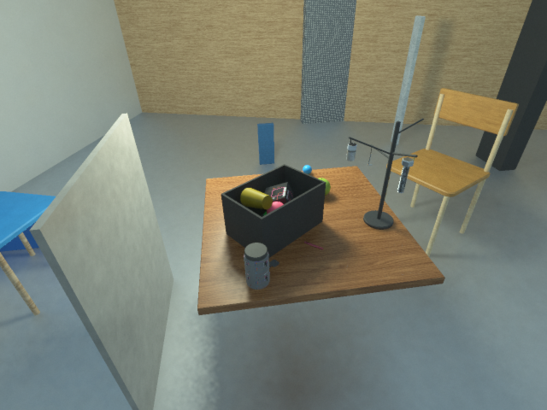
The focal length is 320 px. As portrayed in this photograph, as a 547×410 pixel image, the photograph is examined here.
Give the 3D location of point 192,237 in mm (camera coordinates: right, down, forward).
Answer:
(-541, 215, 2129)

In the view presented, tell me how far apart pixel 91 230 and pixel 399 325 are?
1.40 meters

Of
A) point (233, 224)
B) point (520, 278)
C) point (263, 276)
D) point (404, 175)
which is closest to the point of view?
point (263, 276)

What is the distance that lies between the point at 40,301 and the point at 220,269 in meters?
1.33

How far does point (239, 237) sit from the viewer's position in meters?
1.07

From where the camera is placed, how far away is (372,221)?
1.16 m

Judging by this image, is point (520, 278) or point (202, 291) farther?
point (520, 278)

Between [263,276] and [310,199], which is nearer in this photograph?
[263,276]

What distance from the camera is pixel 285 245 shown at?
42.40 inches

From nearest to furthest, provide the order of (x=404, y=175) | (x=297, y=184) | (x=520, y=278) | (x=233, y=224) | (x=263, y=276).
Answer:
(x=263, y=276), (x=404, y=175), (x=233, y=224), (x=297, y=184), (x=520, y=278)

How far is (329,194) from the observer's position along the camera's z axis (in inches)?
53.10

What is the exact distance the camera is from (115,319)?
0.98 meters

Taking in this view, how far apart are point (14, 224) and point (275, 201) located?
1319 millimetres

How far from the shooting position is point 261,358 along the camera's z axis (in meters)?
1.42

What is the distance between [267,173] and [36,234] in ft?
2.31

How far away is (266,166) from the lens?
2952 mm

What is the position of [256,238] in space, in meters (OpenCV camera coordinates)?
(-0.052, 0.106, 0.994)

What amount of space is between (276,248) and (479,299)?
4.191ft

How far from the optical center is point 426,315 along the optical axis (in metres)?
1.58

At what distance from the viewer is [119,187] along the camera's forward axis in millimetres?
1119

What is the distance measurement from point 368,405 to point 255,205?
922 millimetres

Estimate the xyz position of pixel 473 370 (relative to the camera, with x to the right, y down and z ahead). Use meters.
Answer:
(0.850, 0.704, 1.354)
